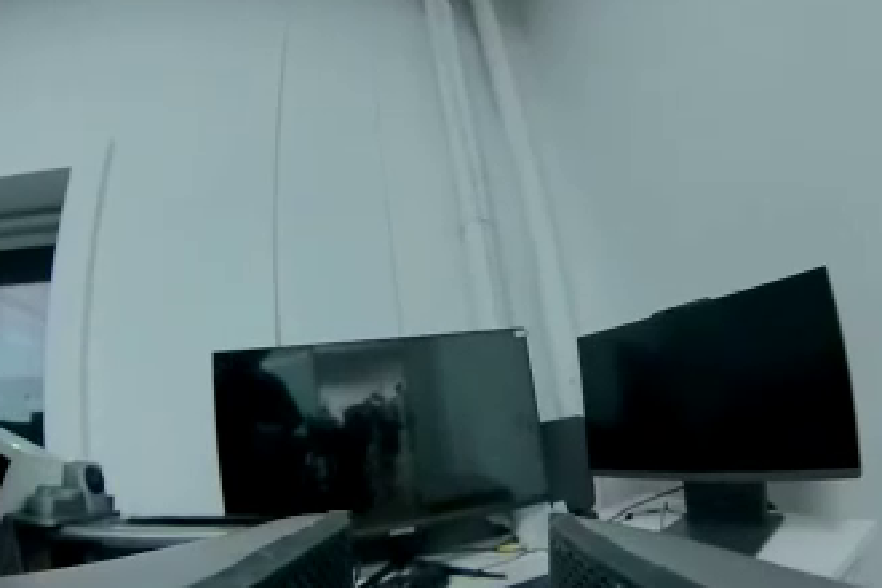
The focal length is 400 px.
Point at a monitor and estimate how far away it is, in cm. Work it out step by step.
Position in the image: (404, 434)
Opposite edges: (373, 340), (387, 529)
Size in pixels = √((387 - 373)² + (529 - 340)²) = 190 px
Real size ≈ 35.3 cm
Depth = focal length · real size / size in pixels = 400 · 35.3 / 190 = 74.3 cm
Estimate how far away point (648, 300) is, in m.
1.027
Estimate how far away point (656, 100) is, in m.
0.966
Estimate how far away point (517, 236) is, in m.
1.199
